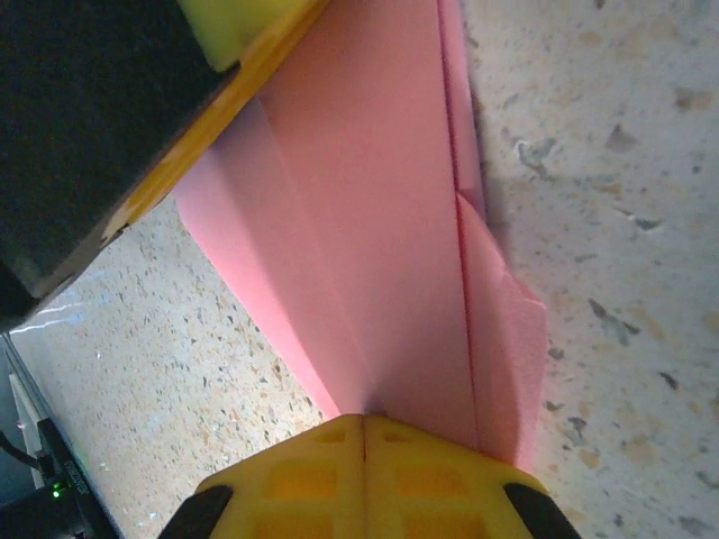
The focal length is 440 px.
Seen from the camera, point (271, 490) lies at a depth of 0.066 m.
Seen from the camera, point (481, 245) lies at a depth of 0.065 m.
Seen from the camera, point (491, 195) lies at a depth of 0.064 m.
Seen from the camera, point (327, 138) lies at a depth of 0.078 m.
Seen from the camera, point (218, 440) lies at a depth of 0.151 m.
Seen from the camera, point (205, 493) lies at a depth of 0.062 m.
